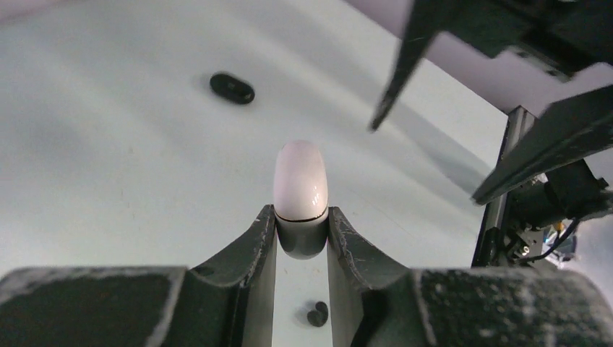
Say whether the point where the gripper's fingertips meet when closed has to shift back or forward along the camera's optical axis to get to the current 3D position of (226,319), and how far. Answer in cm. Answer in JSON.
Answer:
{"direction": "back", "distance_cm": 9.7}

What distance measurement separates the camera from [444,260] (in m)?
0.440

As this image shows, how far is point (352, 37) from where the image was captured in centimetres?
65.0

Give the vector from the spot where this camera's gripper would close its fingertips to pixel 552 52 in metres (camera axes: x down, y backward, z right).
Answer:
(-0.087, -0.024, 0.139)

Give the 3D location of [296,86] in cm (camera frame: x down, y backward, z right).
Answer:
(-14.6, -52.0, -2.1)

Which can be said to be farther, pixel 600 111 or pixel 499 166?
pixel 499 166

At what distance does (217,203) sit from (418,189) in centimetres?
30.7

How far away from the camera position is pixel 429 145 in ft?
1.826

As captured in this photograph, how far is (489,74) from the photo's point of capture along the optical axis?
0.717 metres

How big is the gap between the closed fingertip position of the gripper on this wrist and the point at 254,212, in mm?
245

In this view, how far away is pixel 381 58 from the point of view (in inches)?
25.44

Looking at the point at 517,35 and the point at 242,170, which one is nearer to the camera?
the point at 517,35

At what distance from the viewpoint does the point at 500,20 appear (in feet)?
0.528

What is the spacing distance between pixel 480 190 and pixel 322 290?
229 mm

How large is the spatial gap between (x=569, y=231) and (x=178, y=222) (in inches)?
22.90

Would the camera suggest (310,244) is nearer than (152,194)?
Yes

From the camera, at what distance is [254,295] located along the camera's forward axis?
0.229 ft

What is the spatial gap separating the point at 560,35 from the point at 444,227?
0.369m

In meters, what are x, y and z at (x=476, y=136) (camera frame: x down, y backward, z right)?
(-0.073, -0.616, 0.333)

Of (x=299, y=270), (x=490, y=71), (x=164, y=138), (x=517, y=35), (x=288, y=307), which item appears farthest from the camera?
(x=490, y=71)

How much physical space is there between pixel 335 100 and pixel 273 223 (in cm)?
44.0

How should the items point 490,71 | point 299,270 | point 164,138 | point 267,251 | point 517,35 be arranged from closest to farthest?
point 267,251 < point 517,35 < point 299,270 < point 164,138 < point 490,71

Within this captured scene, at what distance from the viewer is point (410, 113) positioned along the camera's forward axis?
0.586 m

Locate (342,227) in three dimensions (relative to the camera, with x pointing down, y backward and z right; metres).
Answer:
(0.020, -0.114, 0.012)

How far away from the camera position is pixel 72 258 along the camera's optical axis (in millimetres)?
300

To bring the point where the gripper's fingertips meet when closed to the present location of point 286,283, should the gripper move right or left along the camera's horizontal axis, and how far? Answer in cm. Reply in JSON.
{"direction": "left", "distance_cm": 2.4}

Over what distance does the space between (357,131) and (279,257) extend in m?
0.251
